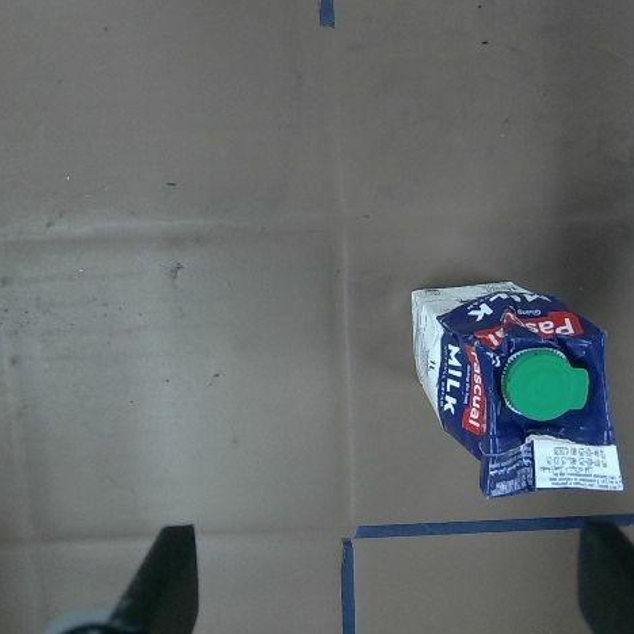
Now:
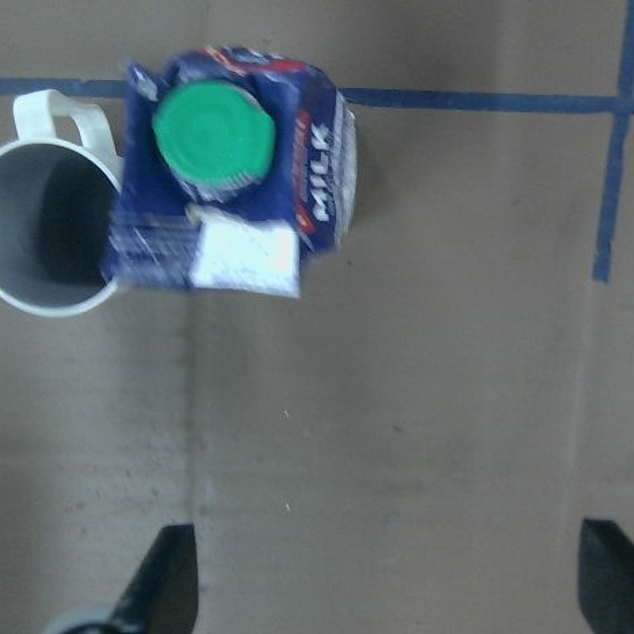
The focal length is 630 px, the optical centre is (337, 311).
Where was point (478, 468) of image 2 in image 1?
[247, 215]
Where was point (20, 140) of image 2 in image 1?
out of view
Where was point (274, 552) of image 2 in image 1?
[72, 316]
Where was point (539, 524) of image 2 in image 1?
[310, 265]
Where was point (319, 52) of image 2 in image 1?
out of view
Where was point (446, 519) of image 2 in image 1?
[225, 268]
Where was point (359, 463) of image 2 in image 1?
[139, 221]
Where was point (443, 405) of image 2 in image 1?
[207, 157]
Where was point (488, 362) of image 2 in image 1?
[241, 112]
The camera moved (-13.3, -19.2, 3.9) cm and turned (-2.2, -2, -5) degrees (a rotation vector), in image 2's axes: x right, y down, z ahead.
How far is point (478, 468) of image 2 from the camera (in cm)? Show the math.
Match in image 1: (247, 215)
Lens distortion: small
With the camera's turn undone = (247, 215) rotated by (2.2, 2, 5) degrees = (279, 184)
Parallax in y = 184 − 468 = -284 px
Pixels from centre = 184 − 311 = -127 px
Depth = (focal length × move down − pixels from centre × move ahead) ÷ parallax = (630 × (-19.2) − (-127) × 3.9) ÷ (-284) = (-12096 − (-495.3)) ÷ (-284) = -11600.7 ÷ (-284) = 40.8 cm
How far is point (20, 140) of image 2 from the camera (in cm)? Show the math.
Match in image 1: out of view, so can't triangulate
Depth ≈ 28.9 cm
